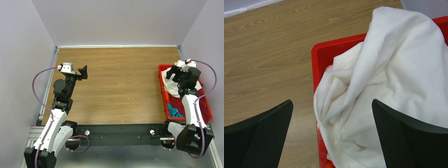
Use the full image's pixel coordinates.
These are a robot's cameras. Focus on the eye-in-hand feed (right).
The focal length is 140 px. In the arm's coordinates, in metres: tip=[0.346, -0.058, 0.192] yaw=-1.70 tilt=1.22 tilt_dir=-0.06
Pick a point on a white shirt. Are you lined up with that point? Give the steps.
White shirt: pixel (389, 70)
Where the gripper would land if lowered vertically: (336, 108)
Error right in the picture ≈ 0.078 m
Error up in the picture ≈ 0.061 m
Picture right, in the arm's axes = (cos(yaw), sin(yaw)) = (cos(-1.70), sin(-1.70)) = (-0.129, -0.992)
Picture up, in the arm's axes = (-sin(yaw), cos(yaw)) = (0.992, -0.129)
Move = error right × picture right + error up × picture up = 0.078 × (-0.129, -0.992) + 0.061 × (0.992, -0.129) = (0.050, -0.085) m
Goal = tip + move = (0.346, -0.058) + (0.050, -0.085) = (0.396, -0.143) m
Distance to move = √(0.050² + (-0.085)²) = 0.099 m
Lined up (within 0.02 m)? 0.099 ≥ 0.02, so no
